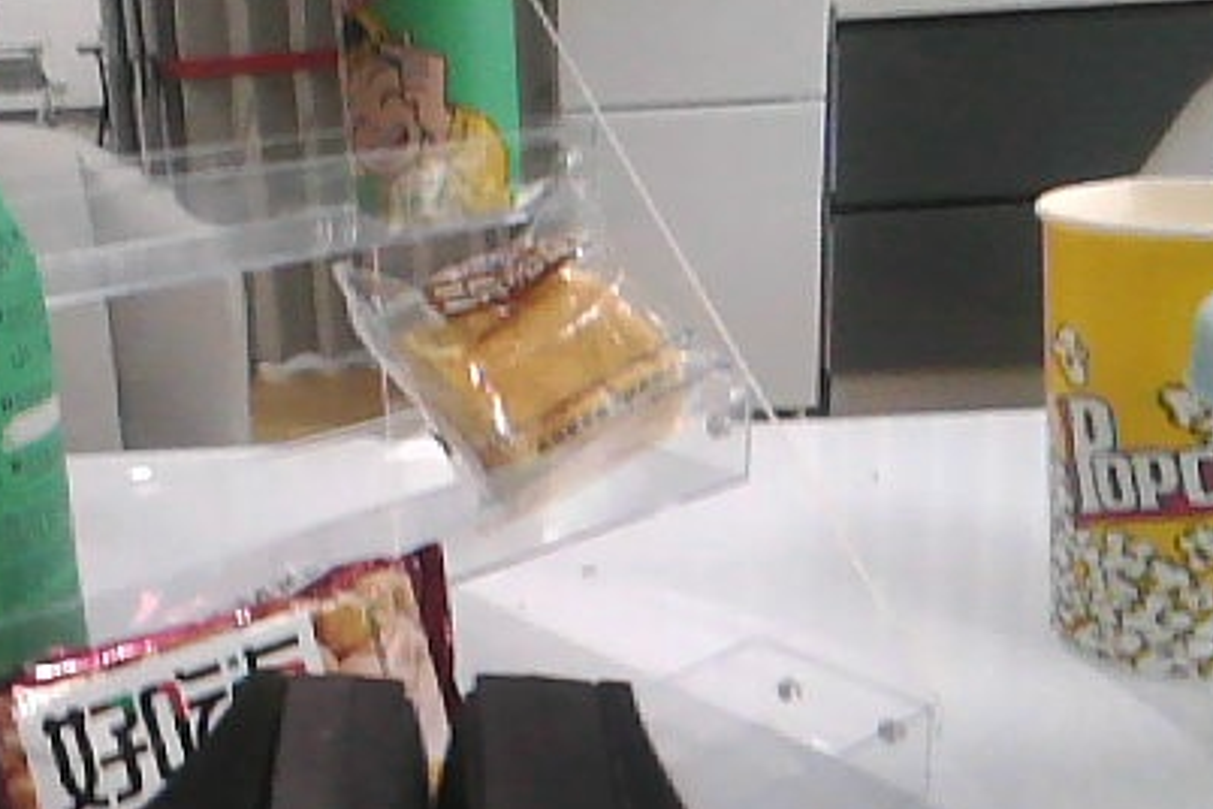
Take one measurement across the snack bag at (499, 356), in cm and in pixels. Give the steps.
True size ≈ 8.5 cm
Edge pixels: (426, 415), (608, 270)
Size in the image = √((608 - 426)² + (415 - 270)²) = 233 px
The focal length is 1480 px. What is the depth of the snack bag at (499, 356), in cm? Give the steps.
Depth = focal length × true size / size in the image = 1480 × 8.5 / 233 = 54.0 cm
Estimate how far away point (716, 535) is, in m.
0.762
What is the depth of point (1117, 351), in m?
0.558
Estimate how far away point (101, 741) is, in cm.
35.1
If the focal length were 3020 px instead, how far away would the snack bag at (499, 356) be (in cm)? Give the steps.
Depth = focal length × true size / size in the image = 3020 × 8.5 / 233 = 110.2 cm
